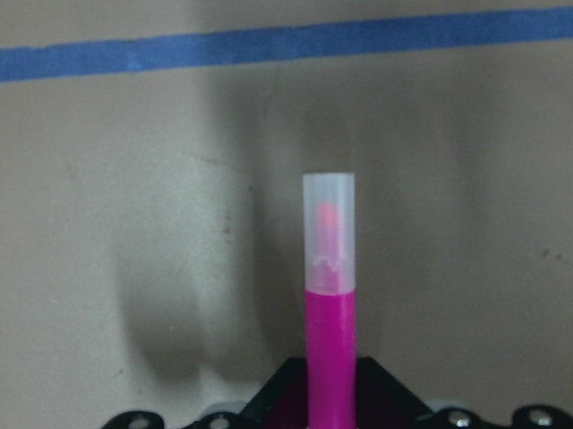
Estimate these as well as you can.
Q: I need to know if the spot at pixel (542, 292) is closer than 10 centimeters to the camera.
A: no
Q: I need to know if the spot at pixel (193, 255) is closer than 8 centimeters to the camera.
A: no
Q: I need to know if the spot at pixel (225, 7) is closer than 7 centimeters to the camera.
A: no
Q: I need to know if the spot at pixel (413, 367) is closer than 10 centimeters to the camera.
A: no
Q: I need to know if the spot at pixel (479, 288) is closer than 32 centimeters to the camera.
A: yes
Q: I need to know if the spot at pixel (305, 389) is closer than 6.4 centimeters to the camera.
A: no
